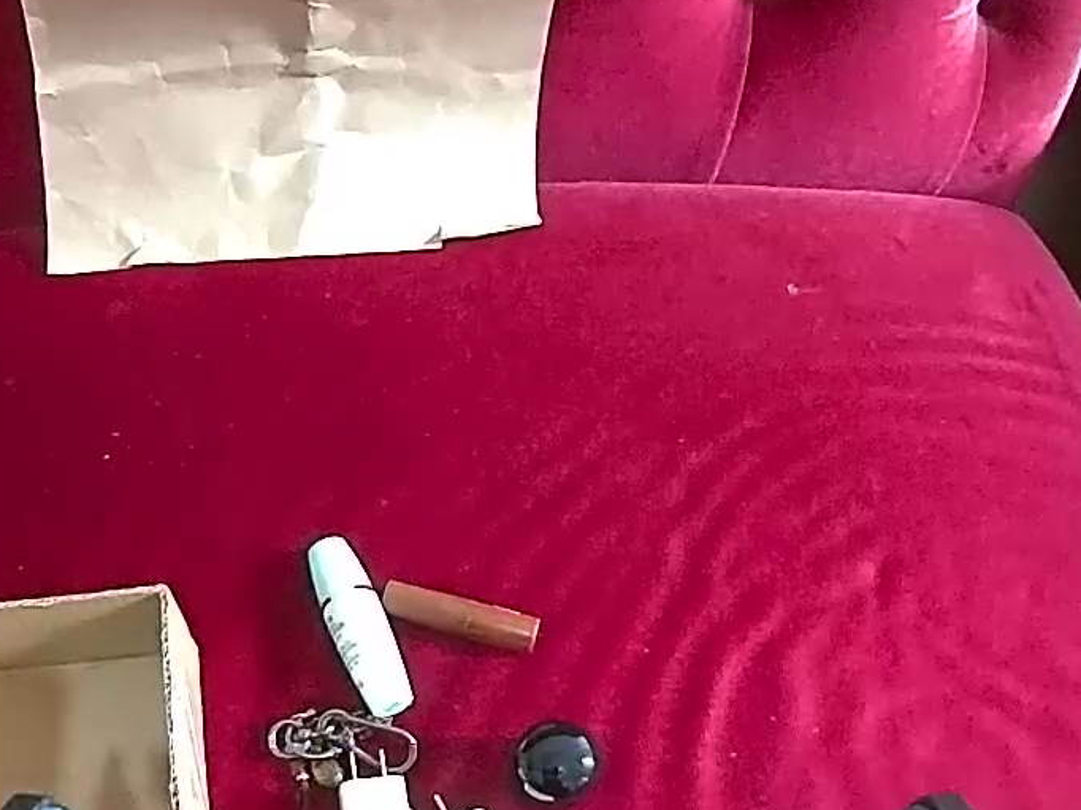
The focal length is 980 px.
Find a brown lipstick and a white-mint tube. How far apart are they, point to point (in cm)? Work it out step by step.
Brown lipstick: at (458, 617), depth ≈ 45.1 cm
White-mint tube: at (360, 625), depth ≈ 43.4 cm
Gap in the image plane ≈ 4.4 cm
Depth gap = 45.1 − 43.4 = 1.7 cm
Distance = √(gap in the image plane² + depth gap²) = √(4.4² + 1.7²) = 4.7 cm
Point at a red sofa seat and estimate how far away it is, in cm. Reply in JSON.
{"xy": [669, 436], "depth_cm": 51.7}
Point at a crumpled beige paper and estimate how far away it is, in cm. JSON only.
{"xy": [295, 80], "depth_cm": 52.6}
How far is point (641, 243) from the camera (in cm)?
58.3
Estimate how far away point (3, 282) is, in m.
0.54
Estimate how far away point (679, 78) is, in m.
0.57
